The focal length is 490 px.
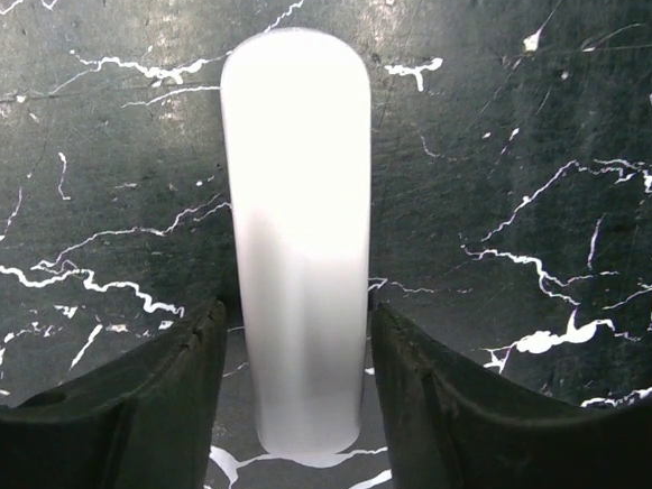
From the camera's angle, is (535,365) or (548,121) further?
(535,365)

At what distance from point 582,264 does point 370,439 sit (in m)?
0.094

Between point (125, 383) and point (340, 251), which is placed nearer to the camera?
point (125, 383)

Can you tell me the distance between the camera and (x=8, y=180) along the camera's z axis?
12.9cm

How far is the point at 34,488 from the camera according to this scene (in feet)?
0.165

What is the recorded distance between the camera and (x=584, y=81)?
0.145 metres

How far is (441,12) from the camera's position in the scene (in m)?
0.134

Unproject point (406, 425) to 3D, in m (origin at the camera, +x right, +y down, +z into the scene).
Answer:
(0.017, 0.038, 0.102)

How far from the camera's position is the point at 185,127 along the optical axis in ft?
0.433

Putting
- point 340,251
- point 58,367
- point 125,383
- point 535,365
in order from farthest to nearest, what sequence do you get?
point 535,365
point 58,367
point 340,251
point 125,383

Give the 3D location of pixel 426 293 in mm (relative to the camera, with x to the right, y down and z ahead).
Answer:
(32, 16, 158)

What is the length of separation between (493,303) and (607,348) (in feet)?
0.163

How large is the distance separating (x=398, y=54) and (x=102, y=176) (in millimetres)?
89

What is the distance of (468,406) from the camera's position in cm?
6.9

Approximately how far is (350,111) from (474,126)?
1.92 inches

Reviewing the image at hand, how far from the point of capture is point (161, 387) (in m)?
0.085

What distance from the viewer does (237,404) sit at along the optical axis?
0.524ft

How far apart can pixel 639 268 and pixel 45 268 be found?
0.190 meters

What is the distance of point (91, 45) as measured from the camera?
0.402 ft

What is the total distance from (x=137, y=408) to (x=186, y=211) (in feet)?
0.248

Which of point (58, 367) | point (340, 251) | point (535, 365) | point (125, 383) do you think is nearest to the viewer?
point (125, 383)

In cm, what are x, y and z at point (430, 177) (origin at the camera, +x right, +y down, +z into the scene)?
(3.1, -2.0, 14.7)
